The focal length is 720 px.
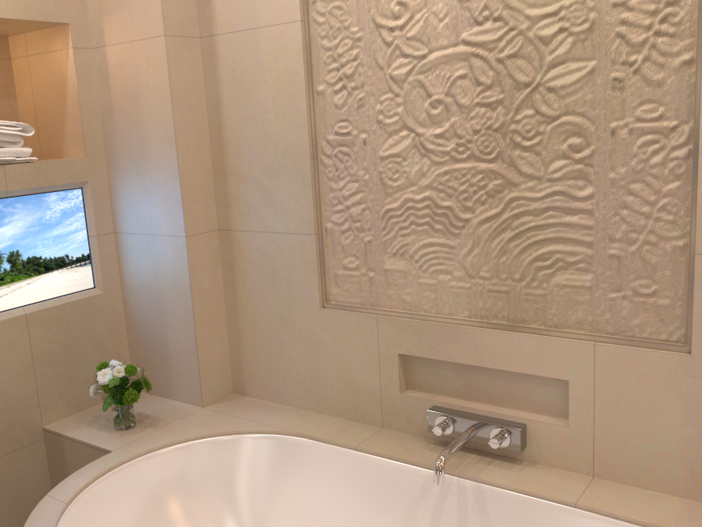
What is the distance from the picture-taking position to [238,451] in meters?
2.26

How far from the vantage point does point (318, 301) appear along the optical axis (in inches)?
89.9

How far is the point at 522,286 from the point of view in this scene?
6.29 feet

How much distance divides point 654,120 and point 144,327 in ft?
5.88

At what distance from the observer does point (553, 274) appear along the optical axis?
1862 mm

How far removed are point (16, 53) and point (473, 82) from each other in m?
1.70

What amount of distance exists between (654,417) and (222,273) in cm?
144

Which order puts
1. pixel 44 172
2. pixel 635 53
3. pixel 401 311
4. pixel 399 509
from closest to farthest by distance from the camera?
pixel 635 53
pixel 399 509
pixel 401 311
pixel 44 172

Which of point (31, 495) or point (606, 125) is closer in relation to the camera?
point (606, 125)

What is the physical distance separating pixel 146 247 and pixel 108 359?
448 millimetres

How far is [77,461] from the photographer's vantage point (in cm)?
229

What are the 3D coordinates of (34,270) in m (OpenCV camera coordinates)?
(-1.04, 0.02, 2.33)

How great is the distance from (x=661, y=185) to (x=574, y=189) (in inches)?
7.9

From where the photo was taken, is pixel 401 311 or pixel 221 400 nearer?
pixel 401 311

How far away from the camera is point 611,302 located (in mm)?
1788

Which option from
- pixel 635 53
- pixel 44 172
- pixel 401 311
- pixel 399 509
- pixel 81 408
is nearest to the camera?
pixel 635 53

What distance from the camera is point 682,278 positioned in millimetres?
1687

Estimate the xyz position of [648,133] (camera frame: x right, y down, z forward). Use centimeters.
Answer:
(68, -30, 167)

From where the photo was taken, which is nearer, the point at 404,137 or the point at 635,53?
the point at 635,53

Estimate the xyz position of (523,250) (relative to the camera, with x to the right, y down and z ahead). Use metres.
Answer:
(0.45, -0.03, 1.89)

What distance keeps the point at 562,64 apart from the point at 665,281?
1.87 feet

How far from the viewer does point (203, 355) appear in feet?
8.05

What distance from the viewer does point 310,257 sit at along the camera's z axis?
227 centimetres
